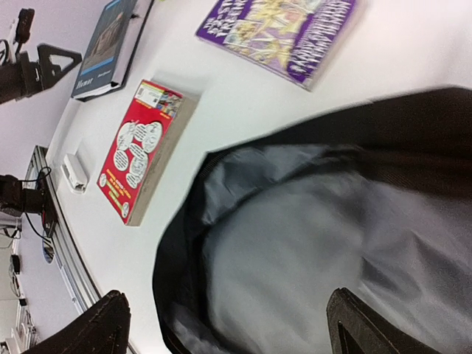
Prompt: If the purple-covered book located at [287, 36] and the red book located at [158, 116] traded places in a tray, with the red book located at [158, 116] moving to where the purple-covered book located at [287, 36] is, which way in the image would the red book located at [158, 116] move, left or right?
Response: Right

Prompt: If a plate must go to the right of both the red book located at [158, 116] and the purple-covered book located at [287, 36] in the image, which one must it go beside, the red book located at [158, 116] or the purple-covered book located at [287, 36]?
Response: The purple-covered book

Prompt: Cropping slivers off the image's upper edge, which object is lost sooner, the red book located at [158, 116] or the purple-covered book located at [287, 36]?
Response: The purple-covered book

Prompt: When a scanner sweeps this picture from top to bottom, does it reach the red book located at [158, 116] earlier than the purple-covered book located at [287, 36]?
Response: No

